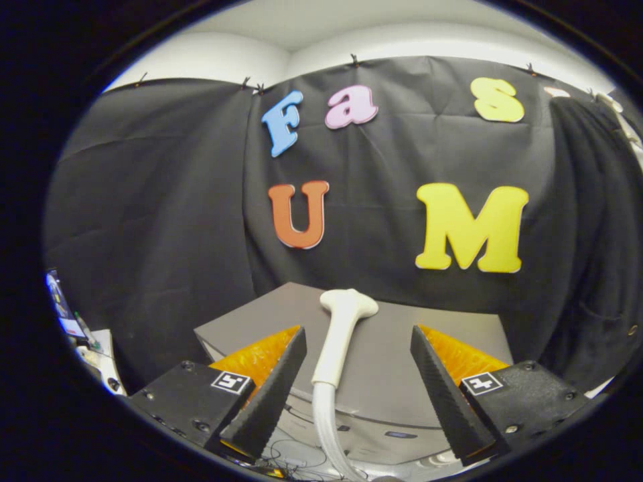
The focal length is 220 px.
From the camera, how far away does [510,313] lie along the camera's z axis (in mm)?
450

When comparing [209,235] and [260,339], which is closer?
[260,339]

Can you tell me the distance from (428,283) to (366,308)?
1.139ft

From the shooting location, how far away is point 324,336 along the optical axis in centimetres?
31.2

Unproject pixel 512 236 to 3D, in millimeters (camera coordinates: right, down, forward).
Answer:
(532, -18, 434)

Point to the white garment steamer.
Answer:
(340, 337)

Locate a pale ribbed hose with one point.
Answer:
(327, 422)

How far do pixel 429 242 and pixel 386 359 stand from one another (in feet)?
1.45

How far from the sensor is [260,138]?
0.85 m

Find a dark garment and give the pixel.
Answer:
(600, 254)

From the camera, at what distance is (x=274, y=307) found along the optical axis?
417 millimetres

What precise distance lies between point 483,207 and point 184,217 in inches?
39.54

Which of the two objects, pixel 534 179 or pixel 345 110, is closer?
pixel 534 179

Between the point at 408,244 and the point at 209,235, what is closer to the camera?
the point at 408,244

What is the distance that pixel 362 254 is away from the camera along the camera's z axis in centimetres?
69.0

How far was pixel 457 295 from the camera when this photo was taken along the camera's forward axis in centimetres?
54.9

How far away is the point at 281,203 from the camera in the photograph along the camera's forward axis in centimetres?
81.4

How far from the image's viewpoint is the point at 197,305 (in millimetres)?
729

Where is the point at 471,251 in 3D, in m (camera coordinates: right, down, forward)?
(0.425, 0.033, 0.508)

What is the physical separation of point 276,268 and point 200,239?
341 millimetres
